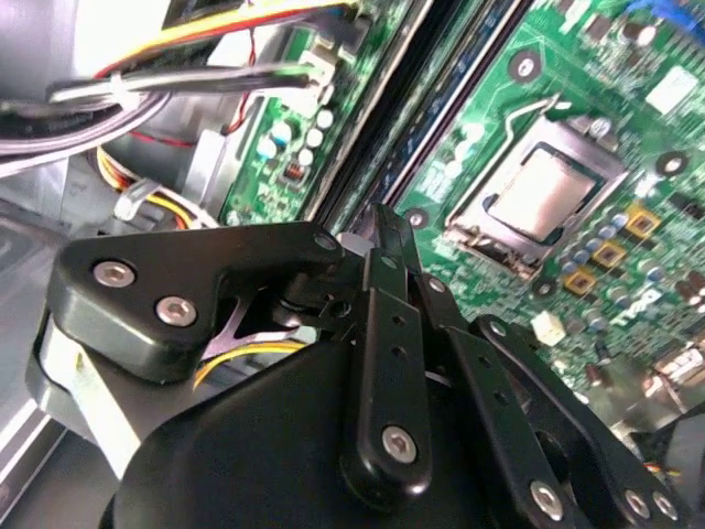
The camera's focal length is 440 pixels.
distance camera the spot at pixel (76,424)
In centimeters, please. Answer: Approx. 8 centimeters
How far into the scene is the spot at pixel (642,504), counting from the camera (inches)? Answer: Approx. 3 inches
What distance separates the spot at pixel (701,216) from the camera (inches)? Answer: Approx. 7 inches
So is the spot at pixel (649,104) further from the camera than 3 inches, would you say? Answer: Yes
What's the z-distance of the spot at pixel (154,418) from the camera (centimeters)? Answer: Approx. 7 centimeters
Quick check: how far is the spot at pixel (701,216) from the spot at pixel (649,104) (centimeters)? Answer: Approx. 6 centimeters
